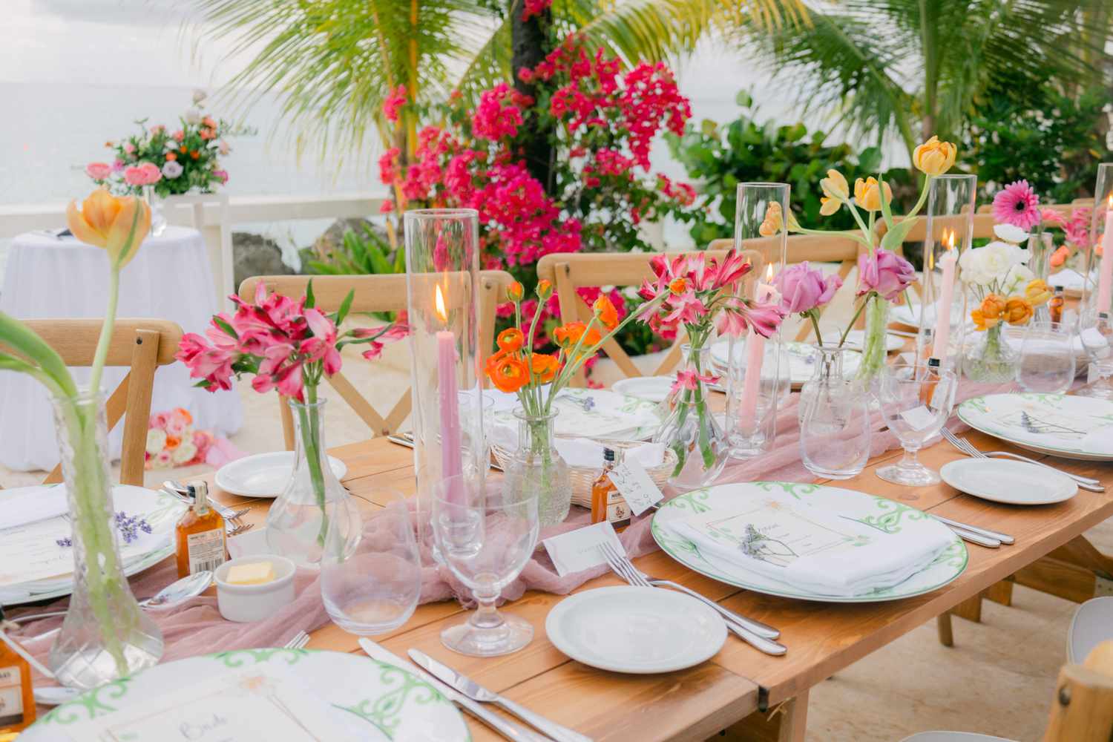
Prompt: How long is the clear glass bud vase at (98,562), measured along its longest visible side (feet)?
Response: 0.8 feet

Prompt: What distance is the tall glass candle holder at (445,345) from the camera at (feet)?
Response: 4.6 feet

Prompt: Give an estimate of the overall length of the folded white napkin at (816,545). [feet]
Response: 0.9 feet

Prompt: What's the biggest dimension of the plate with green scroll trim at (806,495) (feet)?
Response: 1.1 feet

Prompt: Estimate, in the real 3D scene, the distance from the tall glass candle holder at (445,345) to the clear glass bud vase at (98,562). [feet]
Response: 1.2 feet

